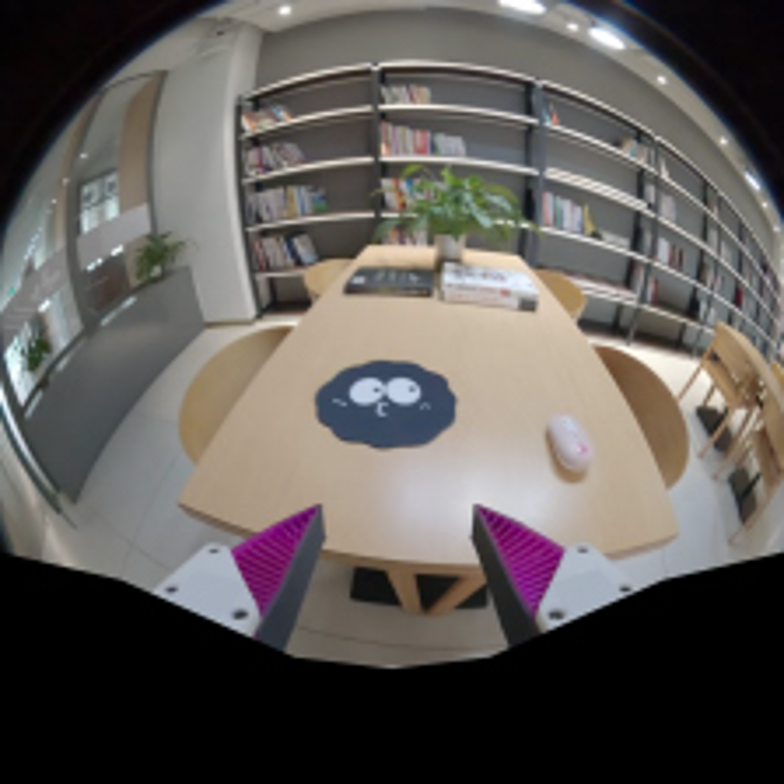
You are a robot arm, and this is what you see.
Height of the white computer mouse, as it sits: 36 millimeters.
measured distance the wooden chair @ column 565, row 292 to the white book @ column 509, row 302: 523 millimeters.
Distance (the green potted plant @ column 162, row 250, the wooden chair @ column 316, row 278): 1842 millimeters.
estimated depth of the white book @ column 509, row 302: 752 millimeters.
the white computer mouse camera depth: 355 millimeters.
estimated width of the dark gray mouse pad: 211 millimeters.
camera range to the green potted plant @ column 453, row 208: 754 millimeters.
